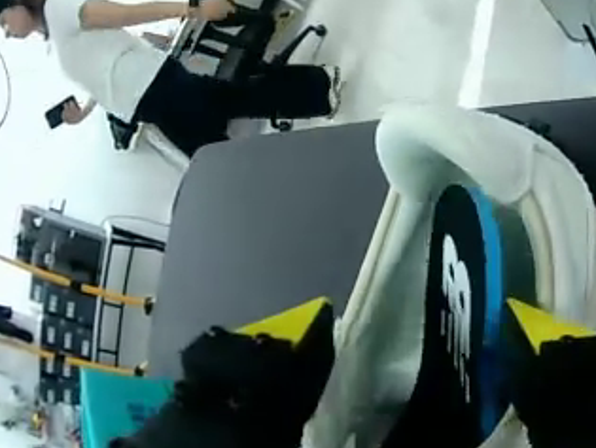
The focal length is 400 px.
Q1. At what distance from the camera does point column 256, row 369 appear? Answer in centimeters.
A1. 8.8 cm.

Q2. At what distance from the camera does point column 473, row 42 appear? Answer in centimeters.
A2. 118.8 cm.

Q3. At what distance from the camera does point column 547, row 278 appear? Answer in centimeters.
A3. 9.5 cm.

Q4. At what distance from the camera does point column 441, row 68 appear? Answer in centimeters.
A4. 129.9 cm.

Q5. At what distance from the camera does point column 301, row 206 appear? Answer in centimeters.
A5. 37.7 cm.

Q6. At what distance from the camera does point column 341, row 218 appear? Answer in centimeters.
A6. 32.0 cm.

